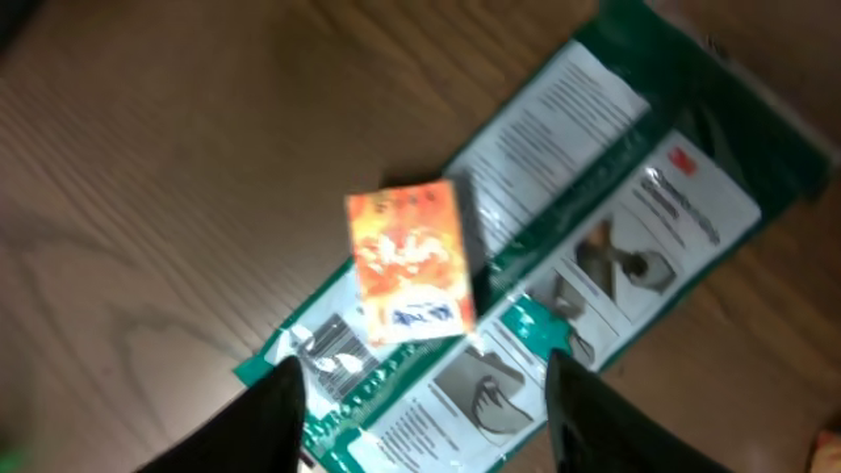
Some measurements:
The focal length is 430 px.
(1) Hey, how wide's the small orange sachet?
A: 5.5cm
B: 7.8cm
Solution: A
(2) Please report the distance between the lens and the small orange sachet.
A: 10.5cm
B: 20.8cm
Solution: B
